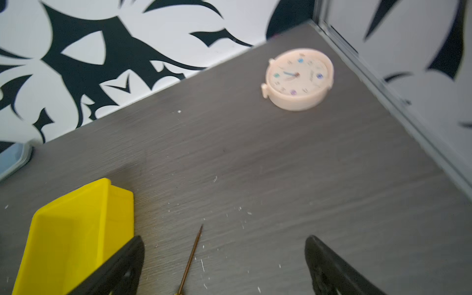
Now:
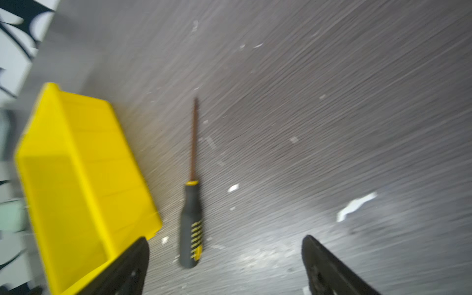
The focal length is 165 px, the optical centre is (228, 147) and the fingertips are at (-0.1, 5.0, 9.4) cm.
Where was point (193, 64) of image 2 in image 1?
[207, 202]
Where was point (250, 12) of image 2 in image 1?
[249, 191]
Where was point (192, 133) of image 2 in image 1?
[190, 251]
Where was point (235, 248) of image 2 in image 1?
out of view
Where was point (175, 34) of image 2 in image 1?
[201, 176]
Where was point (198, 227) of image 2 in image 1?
out of view
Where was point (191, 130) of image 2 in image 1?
[191, 248]
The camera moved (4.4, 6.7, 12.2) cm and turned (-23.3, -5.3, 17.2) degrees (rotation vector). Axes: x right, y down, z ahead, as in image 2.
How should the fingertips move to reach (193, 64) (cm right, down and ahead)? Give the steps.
Match in image 1: (207, 202)
Lens distortion: small, but non-square pixels can throw off triangulation
Depth ≈ 20.5 cm
Right of the camera ≈ -4.3 cm
Down from the camera ≈ -9.6 cm
Offset = (right, down, depth) - fingertips = (-4.3, -9.6, 20.5) - (-0.1, 5.0, 9.4) = (-4.2, -14.6, 11.1) cm
Would closing now pinch that exact spot? no
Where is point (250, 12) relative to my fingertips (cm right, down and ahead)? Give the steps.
Match in image 1: (249, 191)
Lens distortion: small, but non-square pixels can throw off triangulation
Depth ≈ 17.0 cm
Right of the camera ≈ 2.3 cm
Down from the camera ≈ -13.1 cm
Offset = (right, down, depth) - fingertips = (2.3, -13.1, 17.0) - (-0.1, 5.0, 9.4) = (2.4, -18.1, 7.6) cm
Would closing now pinch that exact spot? no
